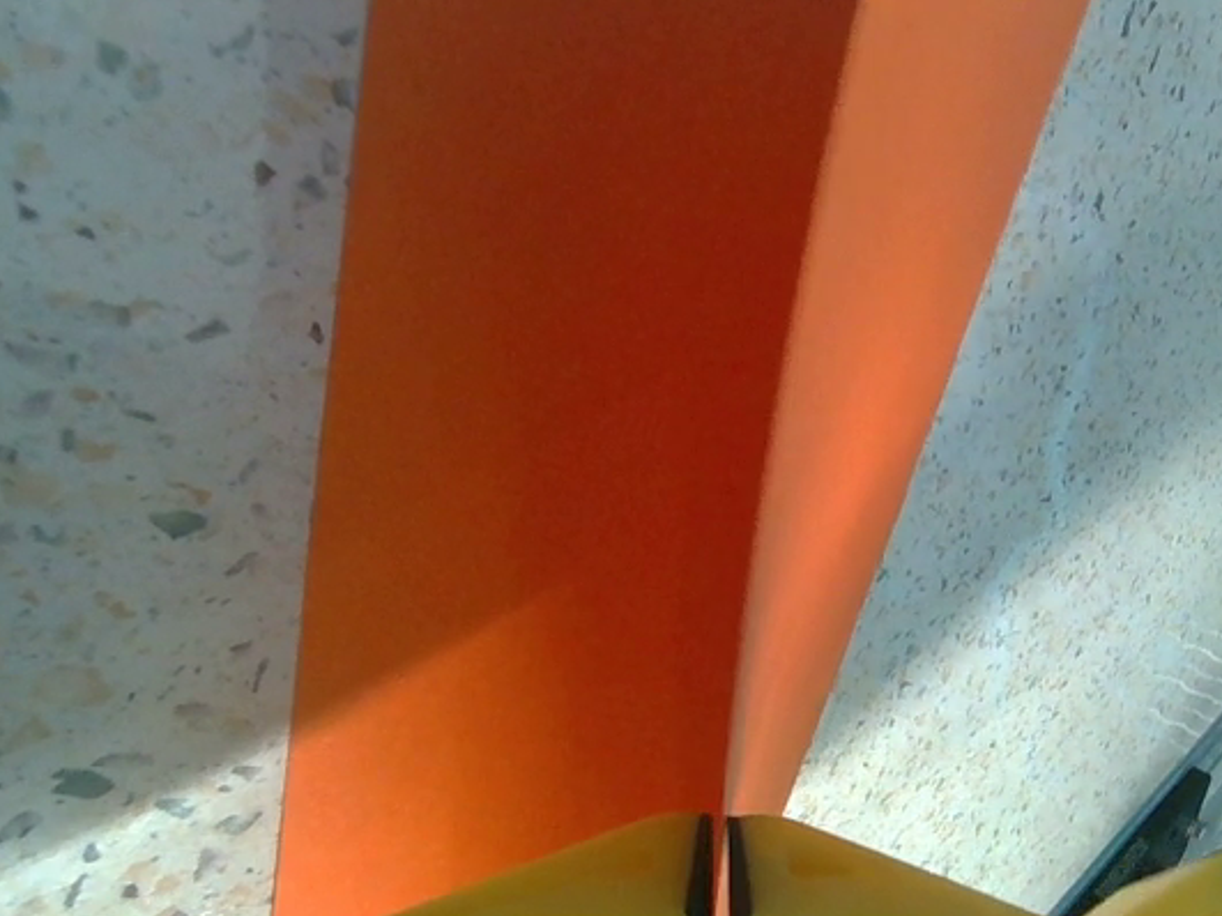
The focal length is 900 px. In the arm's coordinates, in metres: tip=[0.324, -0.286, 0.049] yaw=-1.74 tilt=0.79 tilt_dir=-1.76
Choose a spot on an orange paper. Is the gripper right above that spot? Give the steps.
Orange paper: pixel (528, 364)
Spot straight below the gripper: (549, 718)
Offset right in the picture ≈ 0.002 m
Offset up in the picture ≈ 0.045 m
Picture right, in the arm's axes = (cos(yaw), sin(yaw)) = (cos(-1.74), sin(-1.74)) = (-0.168, -0.986)
Picture up, in the arm's axes = (-sin(yaw), cos(yaw)) = (0.986, -0.168)
Move = offset right · picture right + offset up · picture up = 0.002 · (-0.168, -0.986) + 0.045 · (0.986, -0.168) = (0.044, -0.010) m
New position = tip + move = (0.324, -0.286) + (0.044, -0.010) = (0.368, -0.296) m
Length of the move = √(0.044² + (-0.010)²) = 0.045 m
Lined up (within 0.02 m)? 0.045 ≥ 0.02, so no
